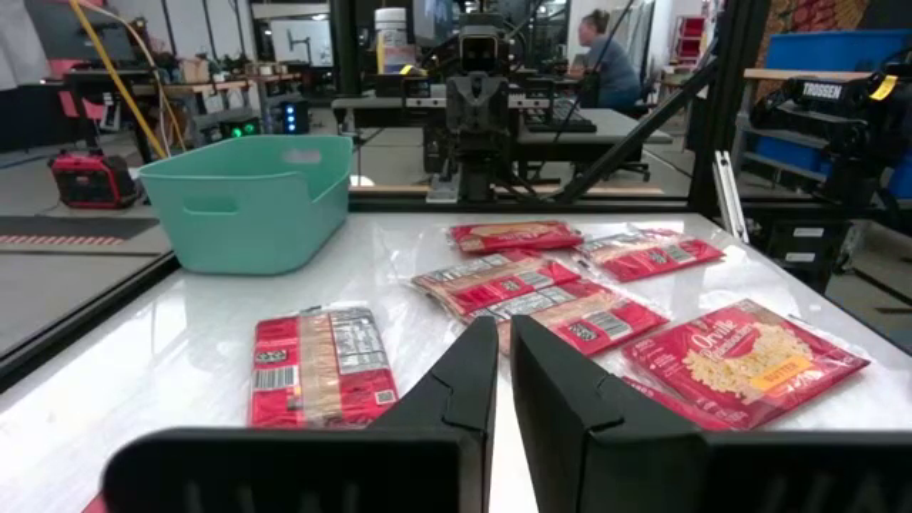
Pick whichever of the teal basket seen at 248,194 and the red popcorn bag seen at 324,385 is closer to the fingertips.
Pretty sure it's the red popcorn bag.

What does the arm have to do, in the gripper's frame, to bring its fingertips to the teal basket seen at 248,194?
Move 22.4 cm left, 3.9 cm down and 36.0 cm forward.

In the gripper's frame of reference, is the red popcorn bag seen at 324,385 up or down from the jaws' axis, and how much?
Move 14.4 cm down.

